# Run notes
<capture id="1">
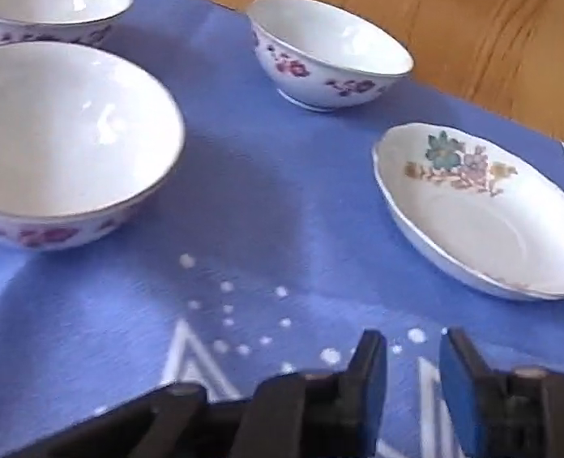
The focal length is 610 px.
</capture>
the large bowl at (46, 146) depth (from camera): 197 mm
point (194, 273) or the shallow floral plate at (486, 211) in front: point (194, 273)
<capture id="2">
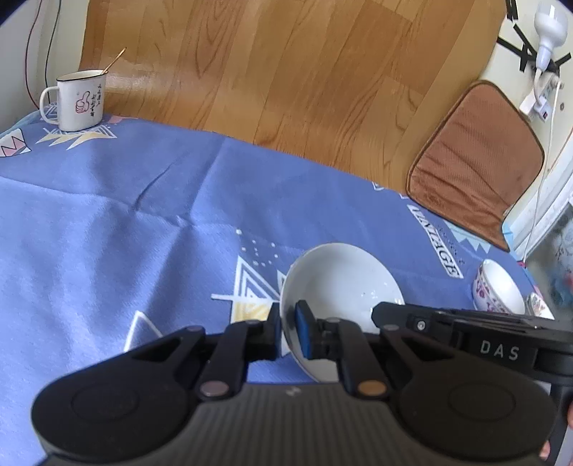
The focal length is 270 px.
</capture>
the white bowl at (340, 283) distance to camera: 174 mm
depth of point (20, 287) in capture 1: 172 mm
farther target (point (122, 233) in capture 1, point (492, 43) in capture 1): point (492, 43) in capture 1
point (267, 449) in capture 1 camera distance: 78 mm
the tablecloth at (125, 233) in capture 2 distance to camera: 188 mm
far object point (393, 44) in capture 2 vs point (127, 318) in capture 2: point (393, 44) in capture 2
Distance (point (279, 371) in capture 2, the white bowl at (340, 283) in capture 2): 71 mm
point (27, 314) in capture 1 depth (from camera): 166 mm
